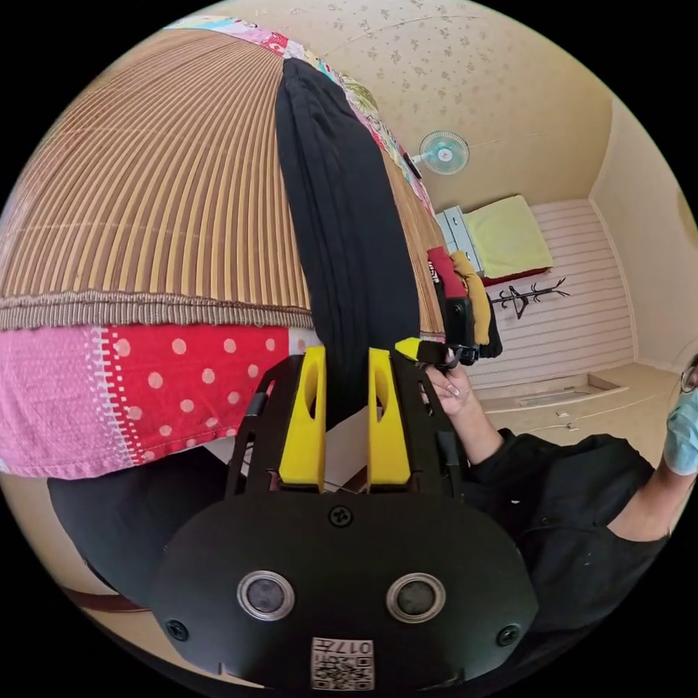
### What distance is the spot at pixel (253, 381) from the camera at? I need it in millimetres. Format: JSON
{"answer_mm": 137}

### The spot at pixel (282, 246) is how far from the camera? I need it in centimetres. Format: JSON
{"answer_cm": 15.9}

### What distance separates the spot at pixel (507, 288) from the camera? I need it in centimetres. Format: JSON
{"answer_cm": 233.6}

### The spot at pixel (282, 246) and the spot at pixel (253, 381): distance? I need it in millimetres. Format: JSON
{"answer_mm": 111}

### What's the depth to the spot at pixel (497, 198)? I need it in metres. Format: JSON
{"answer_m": 1.916}

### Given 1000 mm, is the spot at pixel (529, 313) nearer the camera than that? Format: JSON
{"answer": false}

